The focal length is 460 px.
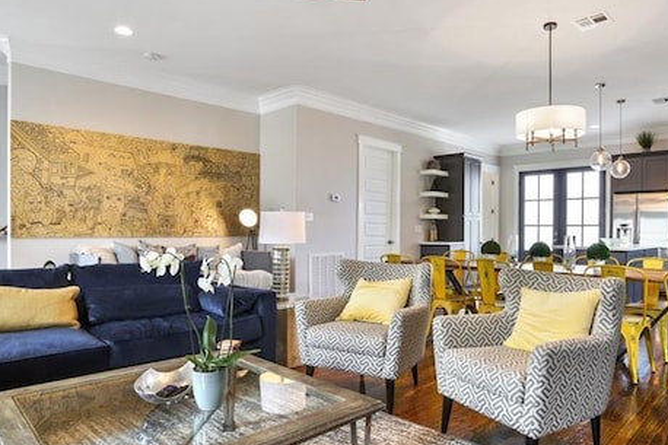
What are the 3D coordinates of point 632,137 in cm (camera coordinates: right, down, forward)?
(501, -142, 735)

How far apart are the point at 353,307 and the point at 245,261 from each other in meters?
2.52

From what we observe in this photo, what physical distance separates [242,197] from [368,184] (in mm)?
1719

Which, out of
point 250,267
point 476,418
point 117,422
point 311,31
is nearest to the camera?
point 117,422

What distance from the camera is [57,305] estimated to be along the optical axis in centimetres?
299

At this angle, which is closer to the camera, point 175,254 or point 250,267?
point 175,254

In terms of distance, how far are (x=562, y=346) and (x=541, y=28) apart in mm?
2778

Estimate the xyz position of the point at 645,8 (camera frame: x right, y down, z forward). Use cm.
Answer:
(225, -155, 318)

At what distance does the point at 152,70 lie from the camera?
514 cm

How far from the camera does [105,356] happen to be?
270 centimetres

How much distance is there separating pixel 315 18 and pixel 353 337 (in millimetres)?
2458

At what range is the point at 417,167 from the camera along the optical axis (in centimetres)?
724

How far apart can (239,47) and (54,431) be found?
11.7ft

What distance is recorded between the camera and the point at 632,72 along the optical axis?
4516mm

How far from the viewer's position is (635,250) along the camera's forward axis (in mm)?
5885

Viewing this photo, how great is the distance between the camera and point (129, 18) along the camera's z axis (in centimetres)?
383

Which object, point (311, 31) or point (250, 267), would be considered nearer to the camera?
point (311, 31)

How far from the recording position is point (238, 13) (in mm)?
3648

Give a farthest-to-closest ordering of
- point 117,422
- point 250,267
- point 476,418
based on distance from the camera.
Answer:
point 250,267, point 476,418, point 117,422

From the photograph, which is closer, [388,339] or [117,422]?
[117,422]

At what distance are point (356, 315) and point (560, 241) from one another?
6.50 meters

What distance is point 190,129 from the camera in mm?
5589

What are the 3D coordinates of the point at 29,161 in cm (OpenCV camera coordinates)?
(-282, -57, 458)
